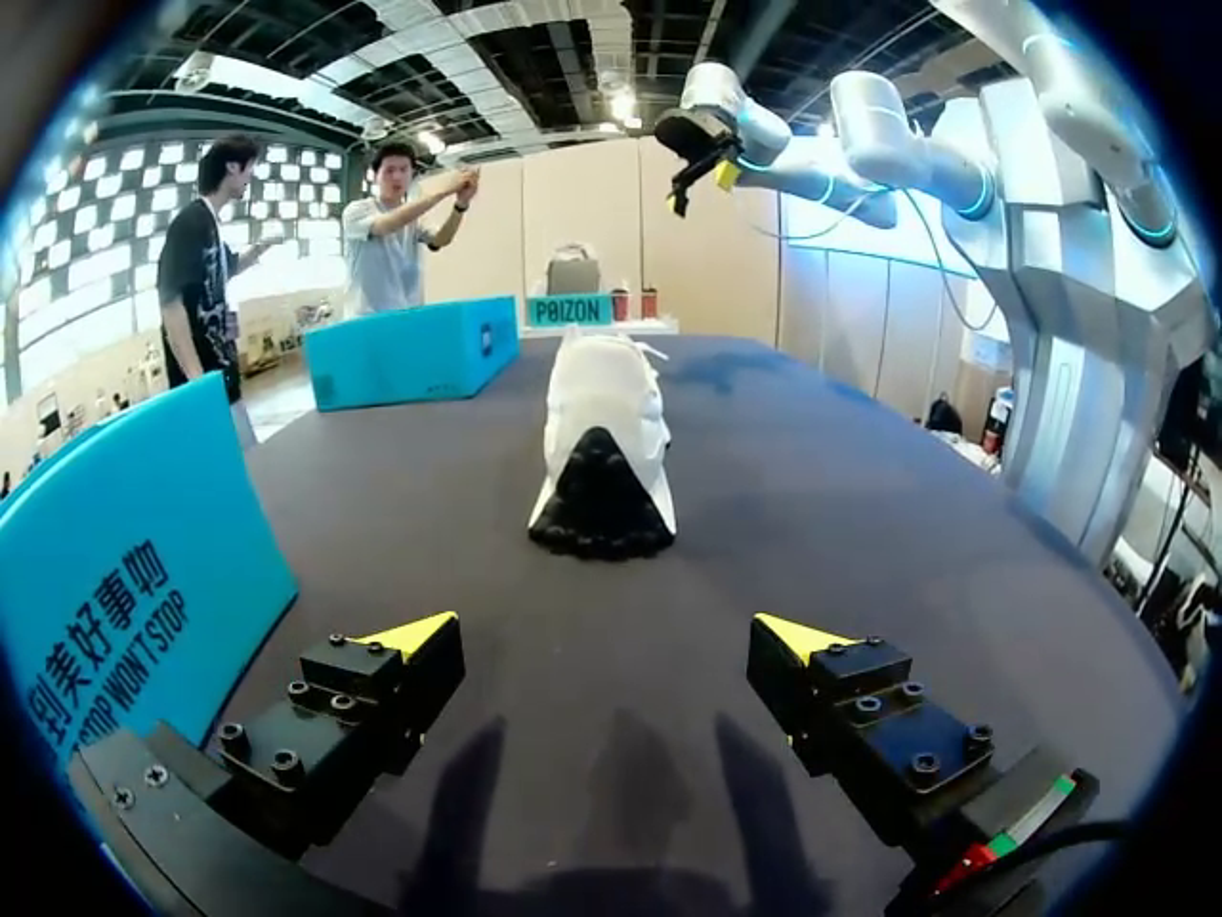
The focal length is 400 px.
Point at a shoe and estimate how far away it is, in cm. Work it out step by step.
Pixel: (604, 505)
Opposite edges: (598, 559), (630, 340)
Apparent size = √((630 − 598)² + (559 − 340)²) = 221 px
Physical size ≈ 12.7 cm
Depth = focal length × physical size / apparent size = 400 × 12.7 / 221 = 23.0 cm
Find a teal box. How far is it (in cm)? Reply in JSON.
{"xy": [440, 352], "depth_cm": 52.8}
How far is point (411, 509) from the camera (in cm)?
28.4
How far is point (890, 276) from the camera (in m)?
1.90
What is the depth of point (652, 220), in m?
2.06
